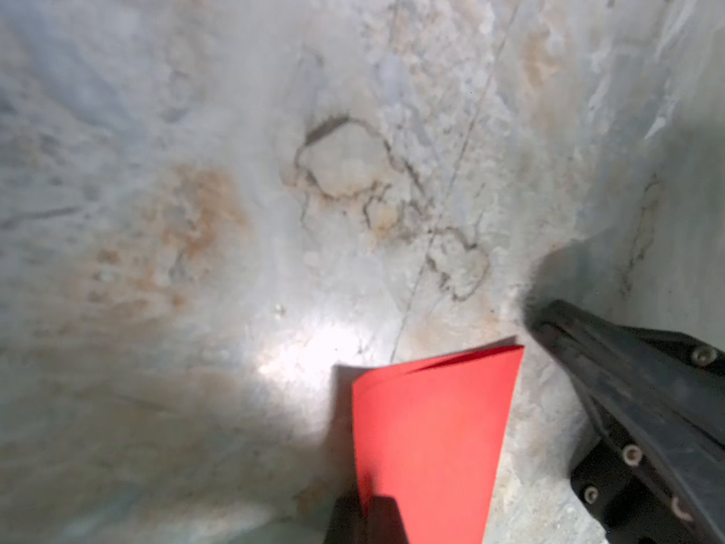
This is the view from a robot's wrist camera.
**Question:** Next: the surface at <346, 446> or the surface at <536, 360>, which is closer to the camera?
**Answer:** I'd say the surface at <346, 446>.

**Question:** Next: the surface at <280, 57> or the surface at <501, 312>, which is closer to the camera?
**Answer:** I'd say the surface at <280, 57>.

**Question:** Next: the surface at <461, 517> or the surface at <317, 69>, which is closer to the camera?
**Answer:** I'd say the surface at <317, 69>.

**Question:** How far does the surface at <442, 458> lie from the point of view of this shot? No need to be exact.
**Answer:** The depth is 11 centimeters.

